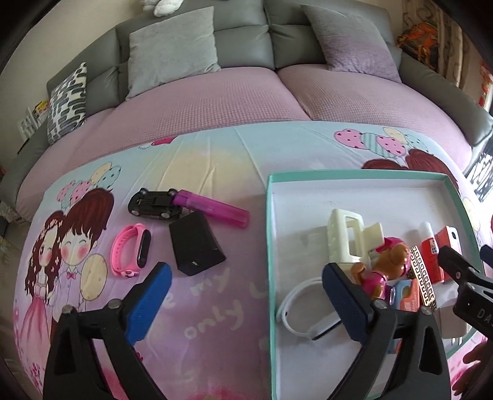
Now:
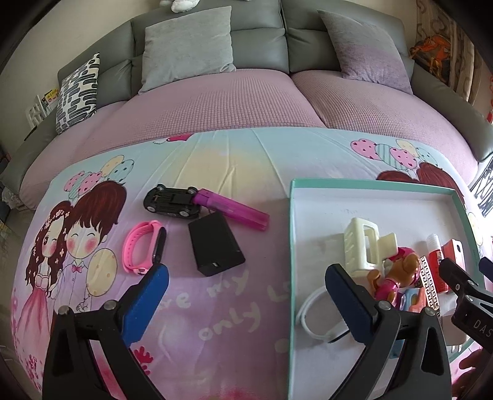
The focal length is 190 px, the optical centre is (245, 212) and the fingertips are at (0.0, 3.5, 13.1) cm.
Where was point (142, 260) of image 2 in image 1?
[128, 262]
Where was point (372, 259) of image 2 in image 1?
[357, 251]
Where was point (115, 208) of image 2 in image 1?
[103, 215]
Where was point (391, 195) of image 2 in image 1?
[378, 184]
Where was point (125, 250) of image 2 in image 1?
[113, 254]
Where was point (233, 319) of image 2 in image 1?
[216, 318]
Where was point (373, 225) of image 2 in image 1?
[357, 216]
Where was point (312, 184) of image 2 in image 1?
[291, 177]
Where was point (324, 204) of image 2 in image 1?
[306, 197]
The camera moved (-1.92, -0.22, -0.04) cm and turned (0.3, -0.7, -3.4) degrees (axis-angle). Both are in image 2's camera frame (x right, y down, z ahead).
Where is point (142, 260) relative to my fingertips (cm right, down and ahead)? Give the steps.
In image 1: (128, 262)
Lens distortion: too large to triangulate
Estimated depth ~ 18.7 cm
Right of the camera ~ -11.7 cm
Down from the camera ~ 5.4 cm
Offset = (right, down, depth) - fingertips = (-11.7, 5.4, 18.7) - (0.0, 3.5, 13.1) = (-11.7, 1.9, 5.6) cm
Would the fingertips close on that exact spot? no
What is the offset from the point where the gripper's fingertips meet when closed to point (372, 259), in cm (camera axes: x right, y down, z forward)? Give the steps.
In image 1: (357, 251)
Lens distortion: too large to triangulate
Estimated depth ~ 13.8 cm
Right of the camera ~ 11.3 cm
Down from the camera ~ 4.2 cm
Offset = (right, down, depth) - fingertips = (11.3, 4.2, 13.8) - (0.0, 3.5, 13.1) = (11.3, 0.7, 0.7) cm
Would the fingertips close on that exact spot? no
